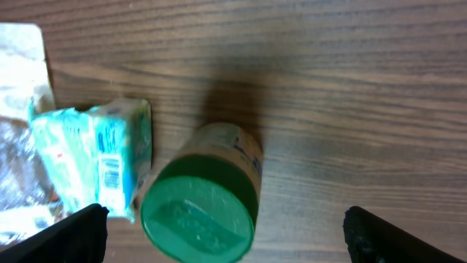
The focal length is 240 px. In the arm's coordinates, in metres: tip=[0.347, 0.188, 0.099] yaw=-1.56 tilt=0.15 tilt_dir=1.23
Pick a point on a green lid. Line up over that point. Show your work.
Green lid: pixel (200, 201)
Where the gripper would land: (243, 155)
Error right in the picture: about -0.020 m
Error up in the picture: about -0.013 m
Picture right, in the arm's axes = (cos(yaw), sin(yaw)) = (cos(-1.56), sin(-1.56)) = (0.011, -1.000)
Picture up, in the arm's axes = (-sin(yaw), cos(yaw)) = (1.000, 0.011)
Move = error right * picture right + error up * picture up = -0.020 * (0.011, -1.000) + (-0.013) * (1.000, 0.011) = (-0.013, 0.020) m
Goal = tip + move = (0.347, 0.188) + (-0.013, 0.020) = (0.334, 0.208) m
Length of the move = sqrt((-0.013)^2 + 0.020^2) = 0.024 m
Lined up before moving (within 0.02 m)? 0.024 >= 0.02, so no
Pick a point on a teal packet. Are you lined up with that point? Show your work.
Teal packet: pixel (95, 142)
Where the gripper would land: (243, 155)
Error right in the picture: about -0.102 m
Error up in the picture: about 0.001 m
Picture right, in the arm's axes = (cos(yaw), sin(yaw)) = (cos(-1.56), sin(-1.56)) = (0.011, -1.000)
Picture up, in the arm's axes = (-sin(yaw), cos(yaw)) = (1.000, 0.011)
Move = error right * picture right + error up * picture up = -0.102 * (0.011, -1.000) + 0.001 * (1.000, 0.011) = (0.000, 0.102) m
Goal = tip + move = (0.347, 0.188) + (0.000, 0.102) = (0.347, 0.290) m
Length of the move = sqrt(0.000^2 + 0.102^2) = 0.102 m
Lined up (within 0.02 m)? 0.102 >= 0.02, so no
